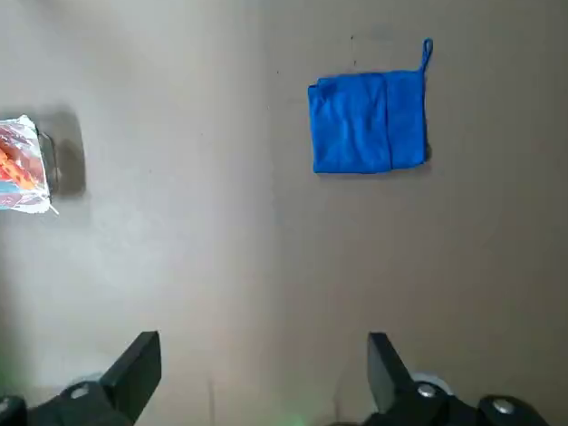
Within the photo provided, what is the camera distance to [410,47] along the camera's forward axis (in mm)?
513

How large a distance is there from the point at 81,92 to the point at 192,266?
1.131ft

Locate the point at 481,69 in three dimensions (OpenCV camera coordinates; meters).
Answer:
(0.289, -0.210, 0.507)

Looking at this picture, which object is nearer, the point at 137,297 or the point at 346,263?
the point at 346,263

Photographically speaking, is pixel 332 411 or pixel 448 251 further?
pixel 332 411

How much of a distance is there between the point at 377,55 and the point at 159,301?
54.9 centimetres

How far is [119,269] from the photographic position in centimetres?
63.2

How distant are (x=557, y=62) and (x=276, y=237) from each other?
48.6 cm

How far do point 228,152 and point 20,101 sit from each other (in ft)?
1.218

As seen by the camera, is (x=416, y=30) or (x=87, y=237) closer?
(x=416, y=30)

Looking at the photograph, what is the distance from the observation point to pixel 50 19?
0.563 metres

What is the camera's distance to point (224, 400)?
659 mm

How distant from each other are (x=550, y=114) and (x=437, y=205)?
204mm

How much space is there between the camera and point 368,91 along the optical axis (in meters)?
0.523

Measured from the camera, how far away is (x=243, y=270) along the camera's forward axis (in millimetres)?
606

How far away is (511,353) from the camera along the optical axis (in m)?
0.581

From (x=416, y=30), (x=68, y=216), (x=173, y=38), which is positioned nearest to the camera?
(x=416, y=30)

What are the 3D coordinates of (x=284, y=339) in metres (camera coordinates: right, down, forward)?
(0.000, 0.224, 0.622)

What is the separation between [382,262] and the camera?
0.577 metres

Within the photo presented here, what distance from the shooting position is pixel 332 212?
1.872ft

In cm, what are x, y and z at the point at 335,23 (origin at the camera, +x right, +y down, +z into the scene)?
(7.7, -28.2, 51.8)

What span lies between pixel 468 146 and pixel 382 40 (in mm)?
205

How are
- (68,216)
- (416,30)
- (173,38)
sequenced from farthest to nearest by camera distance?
(68,216) > (173,38) > (416,30)
